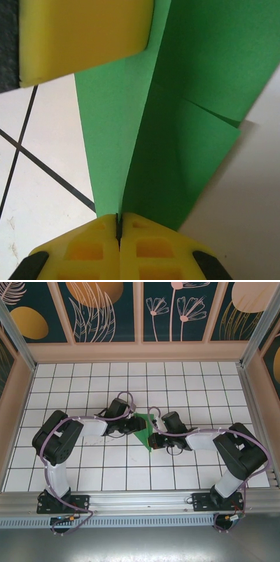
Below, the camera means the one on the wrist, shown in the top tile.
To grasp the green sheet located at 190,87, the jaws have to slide right.
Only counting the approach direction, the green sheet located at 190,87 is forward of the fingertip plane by 17 mm.
